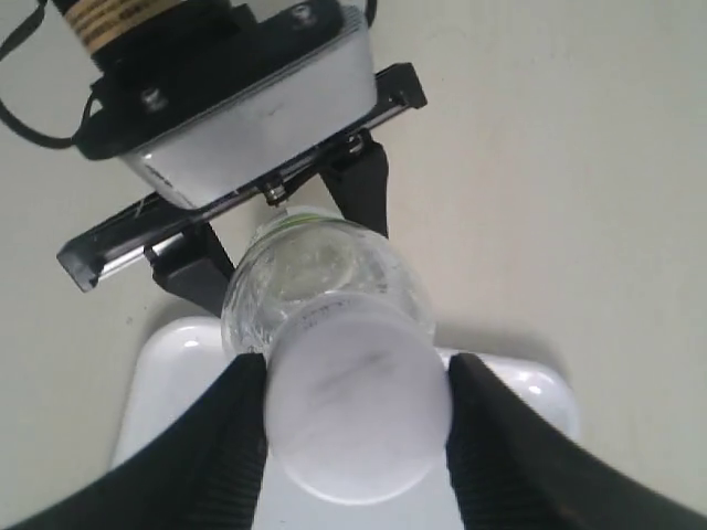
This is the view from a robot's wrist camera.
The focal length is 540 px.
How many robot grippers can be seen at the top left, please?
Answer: Just one gripper.
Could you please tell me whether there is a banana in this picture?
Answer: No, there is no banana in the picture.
Is the white bottle cap at 356,410 nearer the camera than the spot at 133,474 is? Write 1 for yes and 0 for no.
Answer: 0
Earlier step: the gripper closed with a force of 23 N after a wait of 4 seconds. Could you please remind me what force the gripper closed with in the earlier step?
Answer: The gripper closed with a force of 23 N.
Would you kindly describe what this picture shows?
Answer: A clear container with a white round top is held between the dark fingers at the bottom, while another black and silver gripper reaches it from the upper left, above a white tray-like object on a pale surface.
